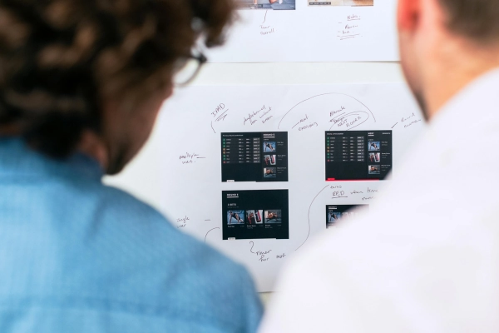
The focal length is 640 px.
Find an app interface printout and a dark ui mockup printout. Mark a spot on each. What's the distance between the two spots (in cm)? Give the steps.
App interface printout: at (254, 156), depth ≈ 125.7 cm
Dark ui mockup printout: at (358, 155), depth ≈ 126.5 cm
Gap across the image ≈ 20.5 cm
Depth gap = 126.5 - 125.7 = 0.8 cm
Total distance = √(gap across the image² + depth gap²) = √(20.5² + 0.8²) = 20.5 cm
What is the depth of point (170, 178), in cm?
124.4
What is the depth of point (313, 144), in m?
1.255
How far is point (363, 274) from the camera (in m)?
0.679
